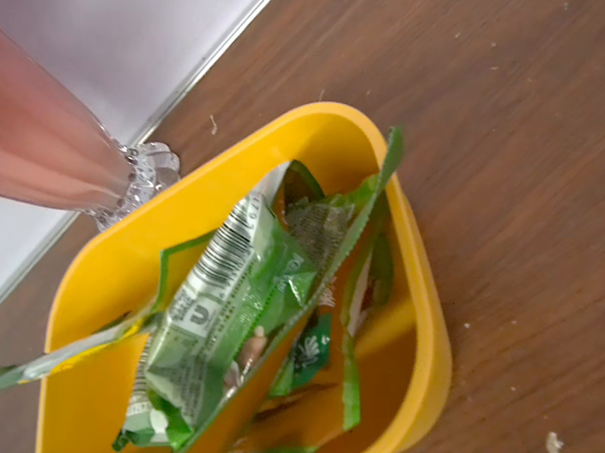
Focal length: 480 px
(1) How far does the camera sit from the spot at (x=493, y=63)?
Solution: Roughly 27.8 cm.
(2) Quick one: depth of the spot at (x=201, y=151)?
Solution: 39.3 cm or so.
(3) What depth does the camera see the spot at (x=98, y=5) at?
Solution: 38.2 cm.
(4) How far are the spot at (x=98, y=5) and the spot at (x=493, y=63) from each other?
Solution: Looks like 29.8 cm.
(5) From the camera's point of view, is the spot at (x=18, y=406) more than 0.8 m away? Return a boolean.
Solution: False
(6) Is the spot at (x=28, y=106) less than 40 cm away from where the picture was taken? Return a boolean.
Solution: True
